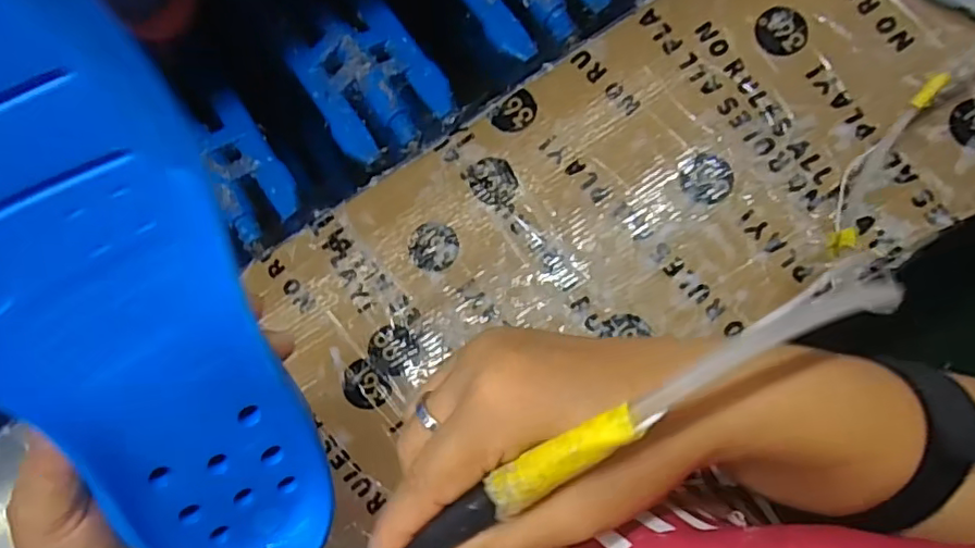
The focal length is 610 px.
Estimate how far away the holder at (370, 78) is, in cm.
47.3
